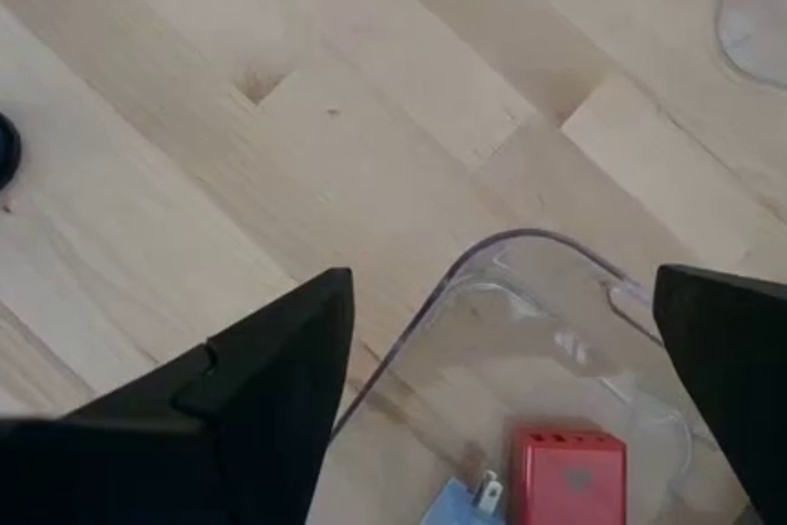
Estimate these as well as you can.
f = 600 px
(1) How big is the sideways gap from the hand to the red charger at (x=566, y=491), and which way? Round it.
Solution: 4 cm to the right
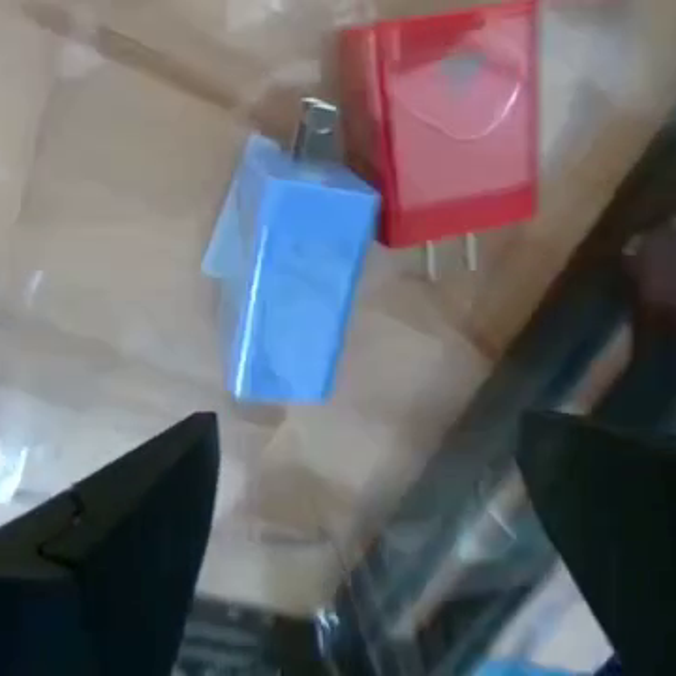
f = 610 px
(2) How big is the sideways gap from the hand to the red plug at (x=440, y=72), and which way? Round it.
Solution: 2 cm to the right
